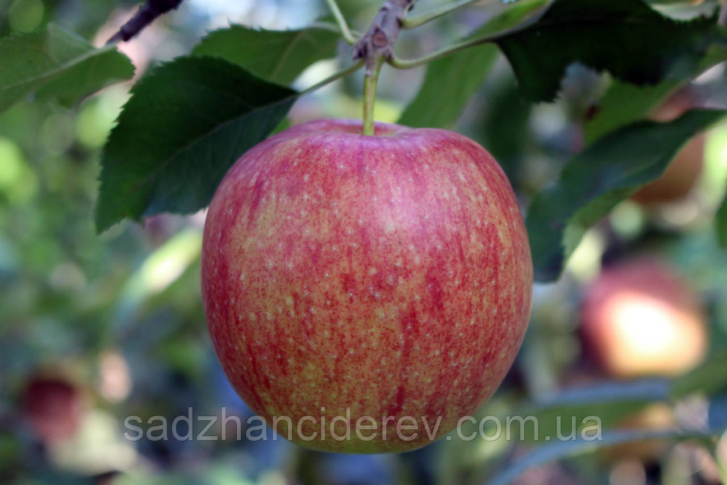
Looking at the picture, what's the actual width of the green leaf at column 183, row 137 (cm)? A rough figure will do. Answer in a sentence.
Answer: The true width of the green leaf at column 183, row 137 is 3 centimetres.
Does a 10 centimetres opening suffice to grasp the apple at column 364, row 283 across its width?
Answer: Yes
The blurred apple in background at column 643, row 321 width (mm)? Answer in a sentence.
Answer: To grasp the blurred apple in background at column 643, row 321, the gripper must open about 79 millimetres.
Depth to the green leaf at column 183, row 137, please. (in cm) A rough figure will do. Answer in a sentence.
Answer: Relative to the camera, the green leaf at column 183, row 137 sits at a depth of 26 centimetres.
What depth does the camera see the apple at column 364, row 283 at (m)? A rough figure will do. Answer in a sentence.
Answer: Looking through the camera, the apple at column 364, row 283 is about 0.22 metres away.
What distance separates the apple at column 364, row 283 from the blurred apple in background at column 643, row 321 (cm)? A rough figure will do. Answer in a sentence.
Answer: Measured point to point, the apple at column 364, row 283 and the blurred apple in background at column 643, row 321 are 43 centimetres apart.
